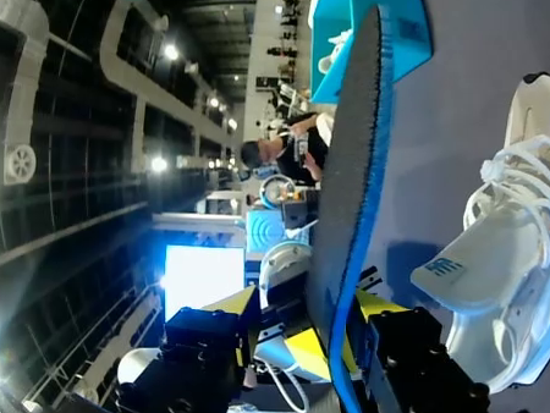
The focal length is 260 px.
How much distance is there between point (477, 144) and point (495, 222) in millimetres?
183

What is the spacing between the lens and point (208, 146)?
24.291ft

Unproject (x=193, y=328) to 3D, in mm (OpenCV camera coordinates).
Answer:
(-28, 40, 76)

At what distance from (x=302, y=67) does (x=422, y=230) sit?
689.2 cm

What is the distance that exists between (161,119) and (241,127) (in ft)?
7.942

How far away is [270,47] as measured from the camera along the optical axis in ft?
20.966

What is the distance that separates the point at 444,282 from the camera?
0.363 feet

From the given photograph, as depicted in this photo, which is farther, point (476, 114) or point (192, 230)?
point (192, 230)

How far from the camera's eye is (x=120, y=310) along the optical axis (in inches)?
216.23

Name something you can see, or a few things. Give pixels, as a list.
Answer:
- insole (355, 164)
- shoe (532, 225)

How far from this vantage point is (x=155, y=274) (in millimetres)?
7103

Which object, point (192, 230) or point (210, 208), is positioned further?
point (210, 208)

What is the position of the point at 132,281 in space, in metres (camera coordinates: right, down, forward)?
(-3.974, 2.086, 6.130)

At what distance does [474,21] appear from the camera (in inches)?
7.36

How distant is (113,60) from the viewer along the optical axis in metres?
4.396

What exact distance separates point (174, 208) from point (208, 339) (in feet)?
24.918

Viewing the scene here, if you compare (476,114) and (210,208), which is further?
(210,208)

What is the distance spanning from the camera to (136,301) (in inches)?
243.70
